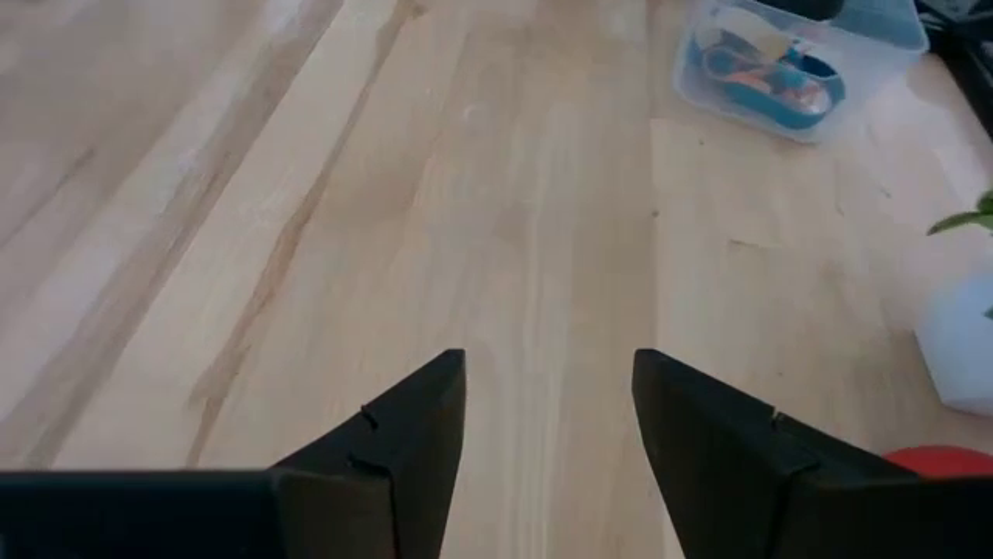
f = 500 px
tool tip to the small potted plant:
27.2 cm.
